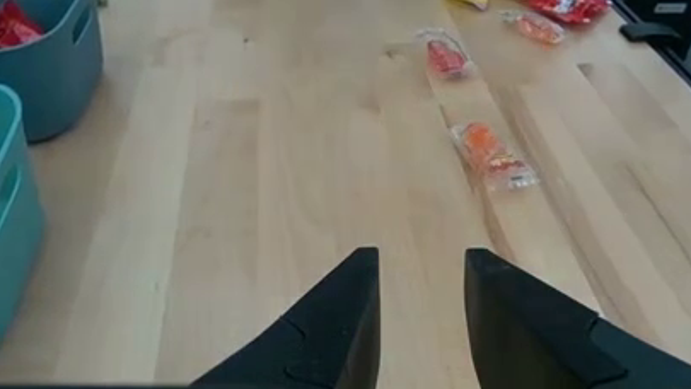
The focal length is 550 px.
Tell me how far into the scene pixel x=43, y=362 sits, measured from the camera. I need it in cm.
Approx. 27.5 cm.
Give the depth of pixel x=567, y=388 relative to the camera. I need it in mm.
Approx. 63 mm.
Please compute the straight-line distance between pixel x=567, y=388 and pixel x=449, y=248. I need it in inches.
Approx. 10.6 in.
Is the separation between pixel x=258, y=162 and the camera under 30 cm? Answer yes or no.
No.
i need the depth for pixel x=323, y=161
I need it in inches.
Approx. 15.1 in.
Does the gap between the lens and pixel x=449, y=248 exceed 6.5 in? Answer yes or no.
Yes.
